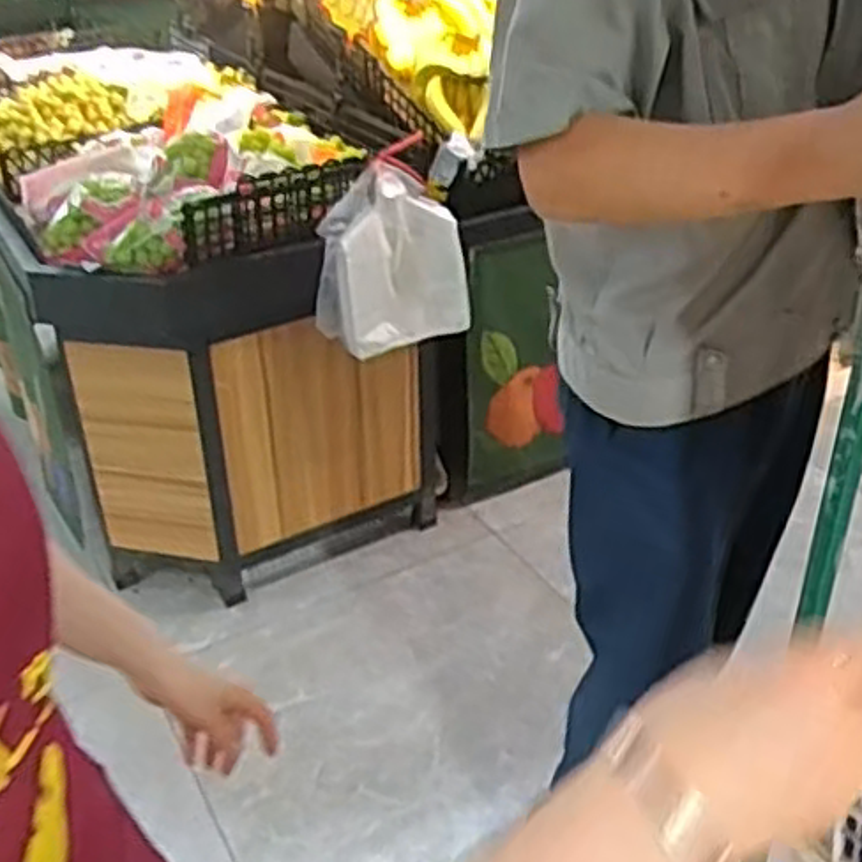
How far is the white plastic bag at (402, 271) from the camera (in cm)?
191.9
